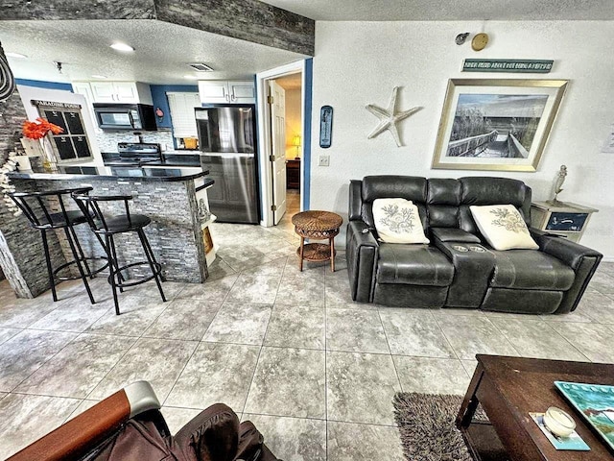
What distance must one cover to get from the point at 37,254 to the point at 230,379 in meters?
2.19

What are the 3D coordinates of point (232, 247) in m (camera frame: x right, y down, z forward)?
(-0.99, 0.22, 3.30)

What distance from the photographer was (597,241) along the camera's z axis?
304 cm

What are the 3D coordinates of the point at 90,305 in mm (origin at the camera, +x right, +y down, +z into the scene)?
(-1840, 640, 2113)

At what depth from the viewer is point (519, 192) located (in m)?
2.55

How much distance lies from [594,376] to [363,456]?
1.08 meters

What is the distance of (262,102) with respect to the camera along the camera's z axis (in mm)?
3324

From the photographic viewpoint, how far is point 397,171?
9.62 ft

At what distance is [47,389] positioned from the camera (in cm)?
144

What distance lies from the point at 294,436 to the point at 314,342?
616 mm

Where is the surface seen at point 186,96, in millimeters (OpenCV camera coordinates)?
(-2243, -2493, 4629)

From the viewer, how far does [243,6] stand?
6.86 feet

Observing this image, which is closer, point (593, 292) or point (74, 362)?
point (74, 362)

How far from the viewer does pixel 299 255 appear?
285cm

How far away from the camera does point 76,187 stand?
2113 mm

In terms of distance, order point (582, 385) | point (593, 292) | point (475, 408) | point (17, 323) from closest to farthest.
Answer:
point (582, 385), point (475, 408), point (17, 323), point (593, 292)

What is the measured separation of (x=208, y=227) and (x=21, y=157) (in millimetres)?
1549

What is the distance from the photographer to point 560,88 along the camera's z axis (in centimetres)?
251

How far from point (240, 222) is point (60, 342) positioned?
2623mm

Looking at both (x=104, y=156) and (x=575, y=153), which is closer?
(x=575, y=153)

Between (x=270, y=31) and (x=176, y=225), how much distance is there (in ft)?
6.39

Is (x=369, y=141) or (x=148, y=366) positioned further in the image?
(x=369, y=141)

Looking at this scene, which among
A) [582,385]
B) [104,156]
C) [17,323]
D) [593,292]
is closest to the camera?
[582,385]
